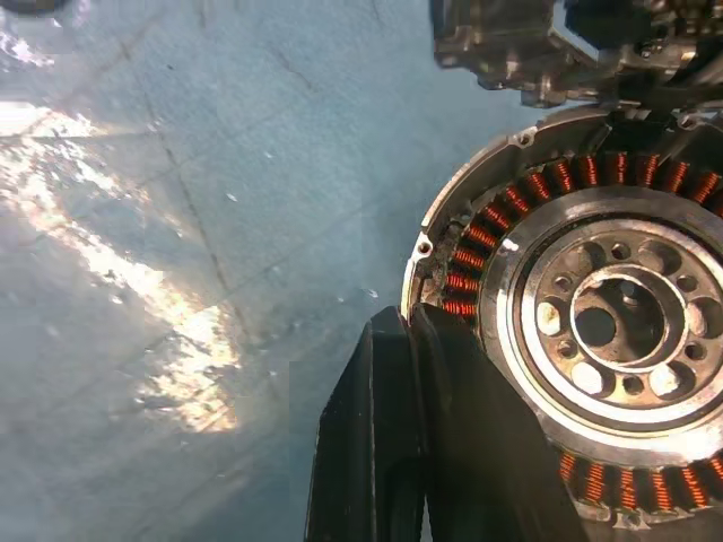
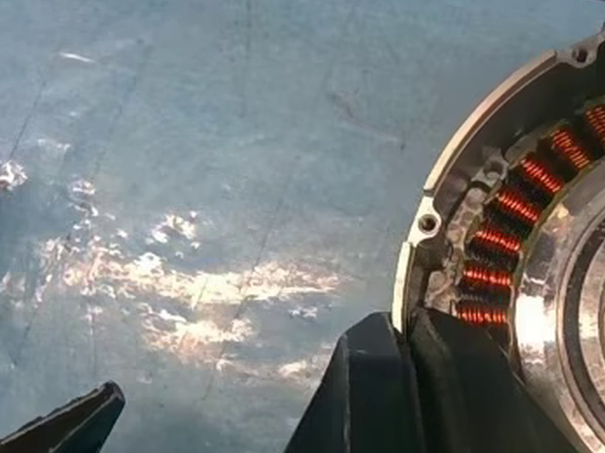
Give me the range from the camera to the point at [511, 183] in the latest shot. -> 11.3 centimeters
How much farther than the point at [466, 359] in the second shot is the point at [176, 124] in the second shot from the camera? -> 8.9 centimeters
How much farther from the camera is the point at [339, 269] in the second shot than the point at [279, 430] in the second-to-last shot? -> 3.3 centimeters
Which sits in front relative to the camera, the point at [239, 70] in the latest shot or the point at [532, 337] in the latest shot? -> the point at [532, 337] in the latest shot
